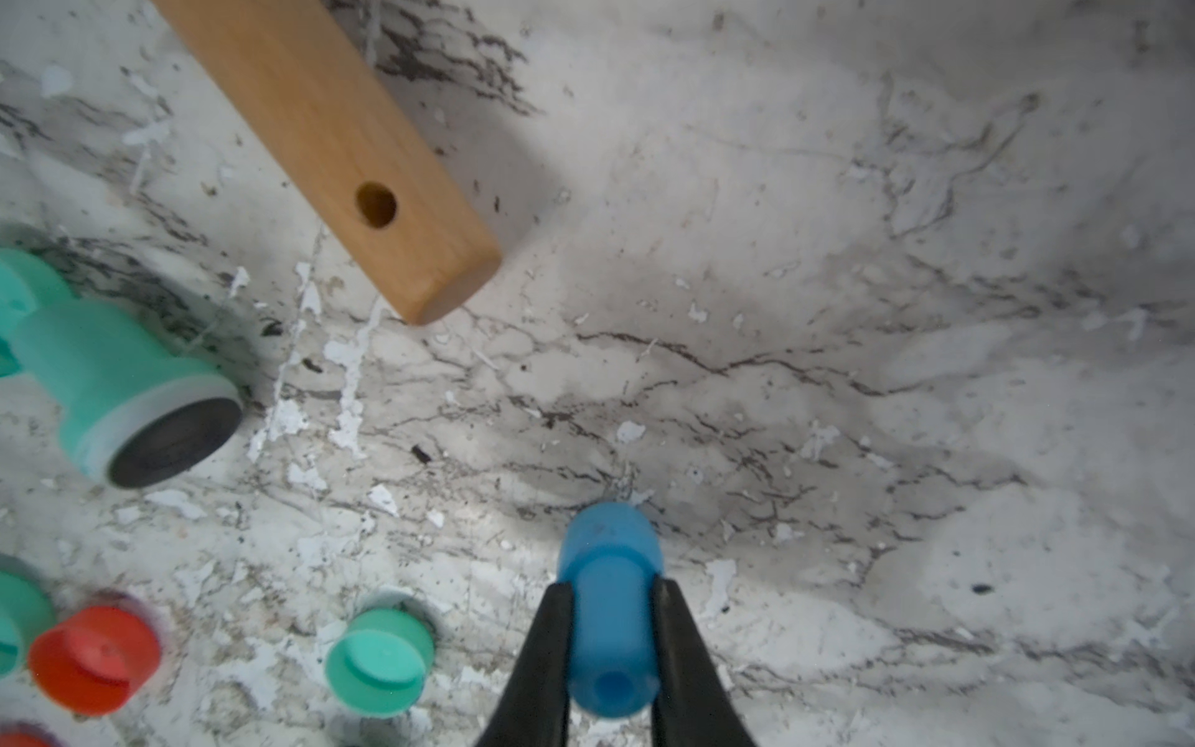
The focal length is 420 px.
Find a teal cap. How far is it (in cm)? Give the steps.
Pixel: (379, 660)
Edge pixels: (351, 708), (414, 617)
Apparent size = √((414 - 351)² + (708 - 617)²) = 111 px
Physical size ≈ 3.0 cm
Depth = focal length × physical size / apparent size = 420 × 3.0 / 111 = 11.4 cm
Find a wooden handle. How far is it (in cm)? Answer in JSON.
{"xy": [276, 53], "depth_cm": 6.5}
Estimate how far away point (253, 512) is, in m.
0.109
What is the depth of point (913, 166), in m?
0.094
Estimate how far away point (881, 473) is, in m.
0.110
